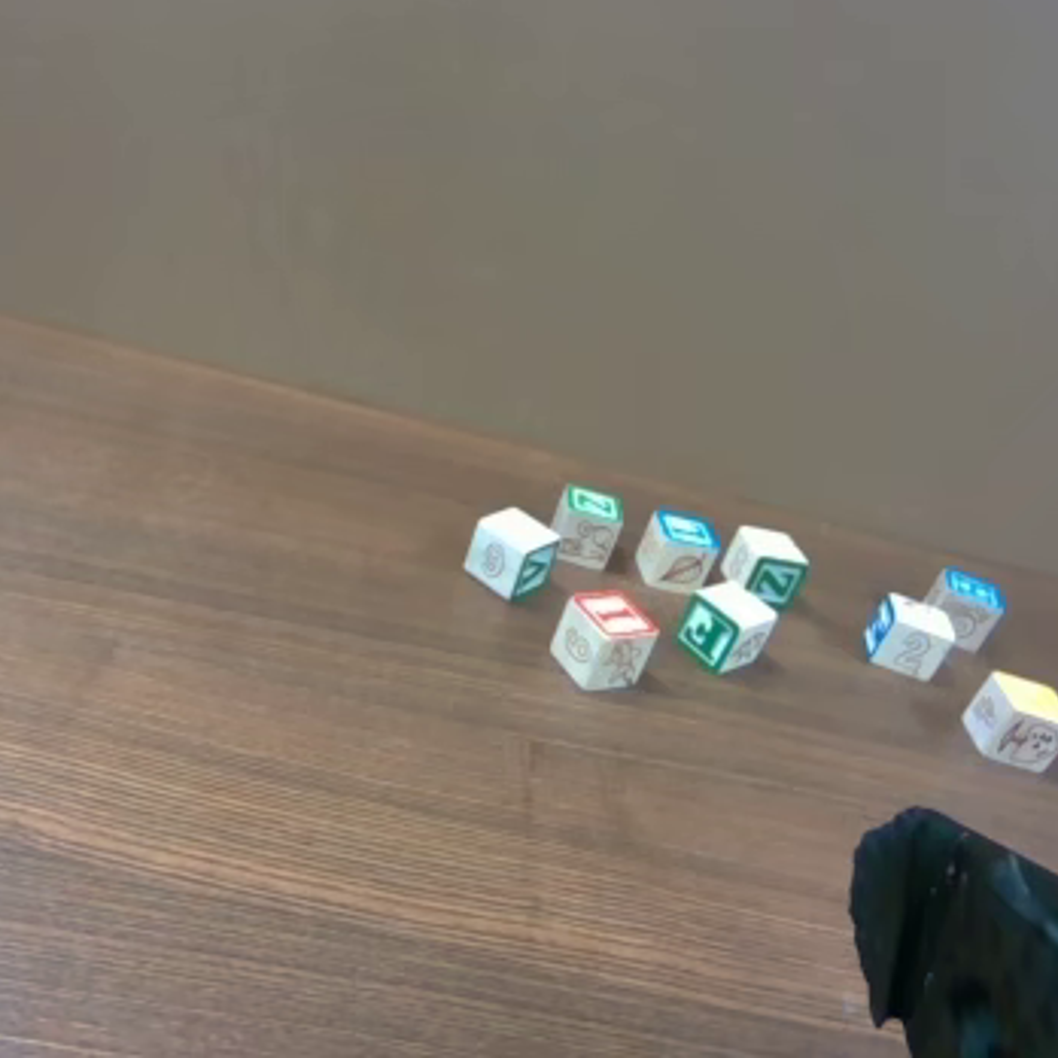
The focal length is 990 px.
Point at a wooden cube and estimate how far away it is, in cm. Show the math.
Location: (1023, 725)
Opposite edges: (995, 758), (1044, 685)
Apparent size = √((1044 - 995)² + (758 - 685)²) = 88 px
Actual size ≈ 4.1 cm
Distance from the camera = focal length × actual size / apparent size = 990 × 4.1 / 88 = 46.1 cm
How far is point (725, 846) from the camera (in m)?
0.362
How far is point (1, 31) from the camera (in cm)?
53.3
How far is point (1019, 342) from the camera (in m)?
0.587
